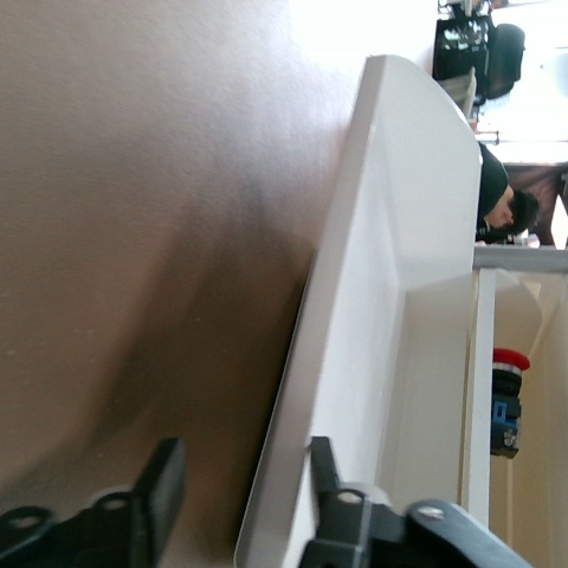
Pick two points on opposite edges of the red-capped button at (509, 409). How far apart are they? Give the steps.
Real size ≈ 8.1 cm
Edges: (508, 458), (512, 349)
Apparent size = √((512 - 508)² + (458 - 349)²) = 109 px
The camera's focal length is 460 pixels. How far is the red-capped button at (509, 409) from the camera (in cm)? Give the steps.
Distance = focal length × real size / apparent size = 460 × 8.1 / 109 = 34.2 cm
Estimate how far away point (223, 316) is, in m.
0.27
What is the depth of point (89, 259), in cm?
16.9
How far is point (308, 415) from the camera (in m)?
0.18
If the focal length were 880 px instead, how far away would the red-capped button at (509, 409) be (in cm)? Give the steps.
Distance = focal length × real size / apparent size = 880 × 8.1 / 109 = 65.4 cm
